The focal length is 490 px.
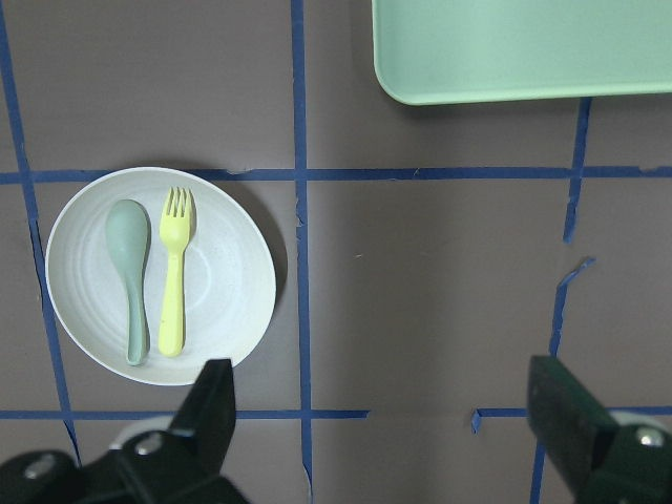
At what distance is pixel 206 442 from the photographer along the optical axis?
116 mm

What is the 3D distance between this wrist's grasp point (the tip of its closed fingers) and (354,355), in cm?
31.7

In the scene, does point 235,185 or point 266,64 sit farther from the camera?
point 235,185

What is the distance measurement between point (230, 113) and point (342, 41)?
4.33 inches

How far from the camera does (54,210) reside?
0.435 metres

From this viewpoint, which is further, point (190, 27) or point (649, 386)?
point (649, 386)

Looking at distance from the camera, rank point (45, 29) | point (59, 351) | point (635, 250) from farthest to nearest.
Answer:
point (59, 351), point (635, 250), point (45, 29)

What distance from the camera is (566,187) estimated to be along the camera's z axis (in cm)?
42.7

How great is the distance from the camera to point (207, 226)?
1.433 ft

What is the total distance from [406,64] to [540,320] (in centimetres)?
26.1

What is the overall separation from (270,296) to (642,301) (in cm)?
34.2

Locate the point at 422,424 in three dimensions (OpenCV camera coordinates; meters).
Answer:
(0.078, 0.174, 0.489)

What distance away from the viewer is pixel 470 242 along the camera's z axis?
44.0 centimetres

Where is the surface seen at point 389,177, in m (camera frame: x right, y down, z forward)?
(0.039, -0.063, 0.426)

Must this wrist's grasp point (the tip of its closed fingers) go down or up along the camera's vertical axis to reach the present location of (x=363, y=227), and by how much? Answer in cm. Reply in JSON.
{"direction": "up", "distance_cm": 5.9}

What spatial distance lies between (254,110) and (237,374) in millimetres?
248

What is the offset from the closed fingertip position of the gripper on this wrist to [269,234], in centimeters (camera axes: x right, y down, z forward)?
(-7.9, -5.3, 28.1)

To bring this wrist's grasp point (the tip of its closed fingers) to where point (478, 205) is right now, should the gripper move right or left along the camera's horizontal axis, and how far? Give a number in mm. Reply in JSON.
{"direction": "right", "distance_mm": 106}

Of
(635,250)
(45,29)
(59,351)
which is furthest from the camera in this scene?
(59,351)

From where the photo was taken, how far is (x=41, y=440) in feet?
1.625

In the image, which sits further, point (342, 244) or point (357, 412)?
point (357, 412)

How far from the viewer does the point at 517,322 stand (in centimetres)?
46.0

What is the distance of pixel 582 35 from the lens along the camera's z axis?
393 millimetres

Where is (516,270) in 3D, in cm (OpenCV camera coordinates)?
(15.6, 1.8, 44.7)

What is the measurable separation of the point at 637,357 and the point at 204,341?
41.4 centimetres

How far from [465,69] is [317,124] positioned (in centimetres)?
12.9

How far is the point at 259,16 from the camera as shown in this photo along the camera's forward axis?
39.2 centimetres
